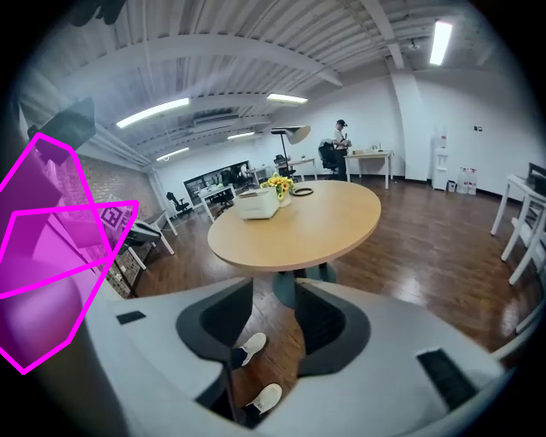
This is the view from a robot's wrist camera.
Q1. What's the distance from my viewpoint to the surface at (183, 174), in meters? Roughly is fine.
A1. It's about 4.44 meters away.

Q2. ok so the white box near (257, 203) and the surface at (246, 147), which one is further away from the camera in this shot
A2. The surface at (246, 147) is further away.

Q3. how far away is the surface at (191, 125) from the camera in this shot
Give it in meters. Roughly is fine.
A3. Roughly 3.25 meters from the viewpoint.

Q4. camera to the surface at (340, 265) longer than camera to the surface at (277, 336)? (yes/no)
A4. Yes

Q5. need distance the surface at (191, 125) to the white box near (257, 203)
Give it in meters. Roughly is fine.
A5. Around 4.75 meters, point to point.

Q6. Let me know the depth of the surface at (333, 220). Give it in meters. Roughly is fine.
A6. Depth: 0.46 meters.

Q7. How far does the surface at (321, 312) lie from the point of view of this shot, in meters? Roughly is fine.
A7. Somewhere near 0.07 meters.

